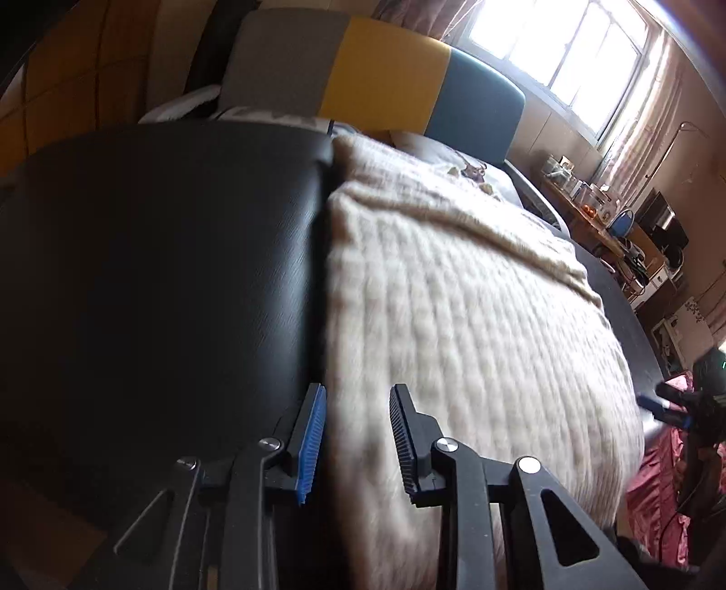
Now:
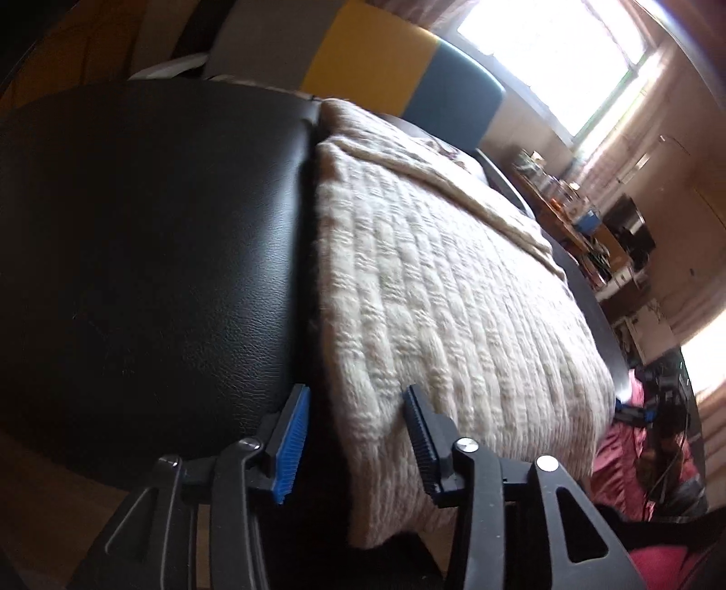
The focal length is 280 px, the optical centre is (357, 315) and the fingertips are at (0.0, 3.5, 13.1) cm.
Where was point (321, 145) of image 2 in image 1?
[332, 198]
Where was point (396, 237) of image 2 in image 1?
[412, 309]
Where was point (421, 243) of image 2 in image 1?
[440, 309]
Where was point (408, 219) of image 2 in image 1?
[427, 280]
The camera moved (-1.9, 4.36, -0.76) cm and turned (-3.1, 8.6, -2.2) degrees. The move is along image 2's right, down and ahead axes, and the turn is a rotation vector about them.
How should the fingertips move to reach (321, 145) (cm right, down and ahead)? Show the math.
Same point in image 1: (332, 198)
Lens distortion: too large to triangulate
Estimated depth ≈ 23.2 cm
Right of the camera ≈ -3.5 cm
Down from the camera ≈ -16.4 cm
From the fingertips = (right, down, depth) - fingertips = (-3.5, -16.4, 23.2) - (0.0, 3.5, 13.1) = (-3.5, -19.9, 10.1) cm
Between the fingers? no
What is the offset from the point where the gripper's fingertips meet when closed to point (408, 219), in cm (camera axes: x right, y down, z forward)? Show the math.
Same point in image 1: (427, 280)
Lens distortion: too large to triangulate
Estimated depth ≈ 21.6 cm
Right of the camera ≈ 4.2 cm
Down from the camera ≈ -7.8 cm
From the fingertips = (right, down, depth) - fingertips = (4.2, -7.8, 21.6) - (0.0, 3.5, 13.1) = (4.2, -11.3, 8.5) cm
Between the fingers? no
